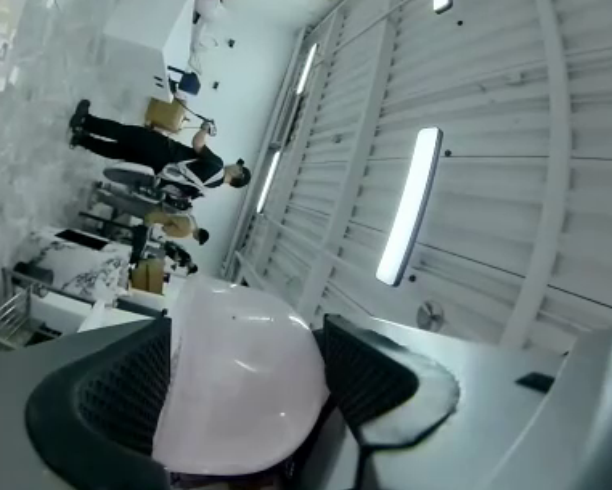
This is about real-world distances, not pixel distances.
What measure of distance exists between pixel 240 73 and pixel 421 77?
405.5 cm

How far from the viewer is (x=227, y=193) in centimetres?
485.3

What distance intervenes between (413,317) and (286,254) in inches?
95.09

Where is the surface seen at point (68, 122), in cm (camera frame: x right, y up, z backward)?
(-188.9, 94.0, -119.0)

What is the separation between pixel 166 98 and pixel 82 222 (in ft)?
6.513

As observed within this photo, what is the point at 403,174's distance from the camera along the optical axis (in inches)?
91.36

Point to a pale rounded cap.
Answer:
(235, 360)

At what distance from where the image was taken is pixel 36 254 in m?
1.210

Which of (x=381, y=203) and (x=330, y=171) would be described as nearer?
(x=381, y=203)

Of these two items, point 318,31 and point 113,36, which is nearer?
point 113,36

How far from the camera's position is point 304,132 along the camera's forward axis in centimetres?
418.0

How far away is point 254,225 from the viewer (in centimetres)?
514.1

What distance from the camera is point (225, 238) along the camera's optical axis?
16.766 ft

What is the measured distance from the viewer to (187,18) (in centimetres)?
154.6

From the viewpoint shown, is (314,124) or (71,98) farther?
(314,124)

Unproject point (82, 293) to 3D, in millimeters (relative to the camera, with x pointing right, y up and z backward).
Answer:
(-1810, -495, -1503)

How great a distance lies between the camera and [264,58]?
453.6cm

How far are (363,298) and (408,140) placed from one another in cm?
162.8
